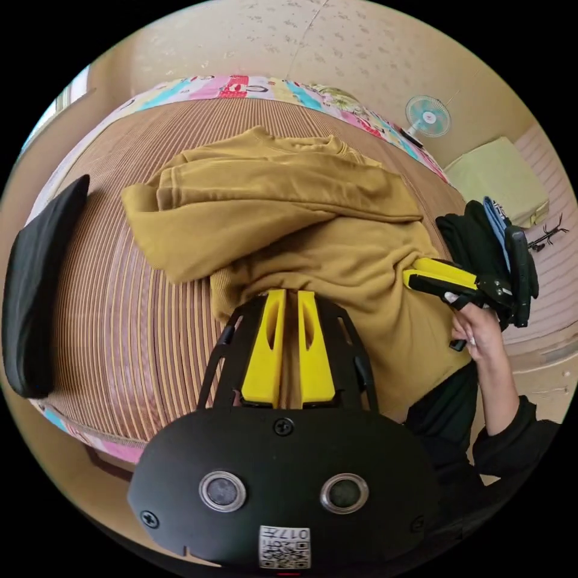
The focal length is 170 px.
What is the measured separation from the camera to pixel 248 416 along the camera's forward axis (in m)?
0.048

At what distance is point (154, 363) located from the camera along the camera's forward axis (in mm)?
114

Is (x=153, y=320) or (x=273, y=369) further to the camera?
(x=153, y=320)

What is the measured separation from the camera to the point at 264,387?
0.210 feet

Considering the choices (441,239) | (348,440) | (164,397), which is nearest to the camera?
(348,440)

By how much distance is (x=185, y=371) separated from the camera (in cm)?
12.0

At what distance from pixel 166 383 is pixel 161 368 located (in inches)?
0.53

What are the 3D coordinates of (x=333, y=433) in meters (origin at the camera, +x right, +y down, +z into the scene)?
(0.013, 0.045, 0.044)

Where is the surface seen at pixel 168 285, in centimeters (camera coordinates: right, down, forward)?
(-11.6, -0.9, 13.4)

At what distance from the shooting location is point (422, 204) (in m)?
0.355

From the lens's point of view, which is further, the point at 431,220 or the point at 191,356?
the point at 431,220

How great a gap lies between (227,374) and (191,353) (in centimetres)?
8.2

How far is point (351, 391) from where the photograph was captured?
63 mm

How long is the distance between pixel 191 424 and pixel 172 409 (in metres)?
0.111

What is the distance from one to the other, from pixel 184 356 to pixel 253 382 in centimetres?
9.6

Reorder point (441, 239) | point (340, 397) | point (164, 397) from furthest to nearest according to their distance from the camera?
point (441, 239) → point (164, 397) → point (340, 397)

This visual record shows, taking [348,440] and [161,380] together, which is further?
[161,380]

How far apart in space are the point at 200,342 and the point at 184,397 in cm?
5.2

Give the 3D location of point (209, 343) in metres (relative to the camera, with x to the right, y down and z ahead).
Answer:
(-0.069, 0.040, 0.130)

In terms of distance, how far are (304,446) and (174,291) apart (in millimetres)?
154

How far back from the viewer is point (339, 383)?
66 mm

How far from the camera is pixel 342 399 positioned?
60mm

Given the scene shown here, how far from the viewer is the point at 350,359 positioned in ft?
0.251
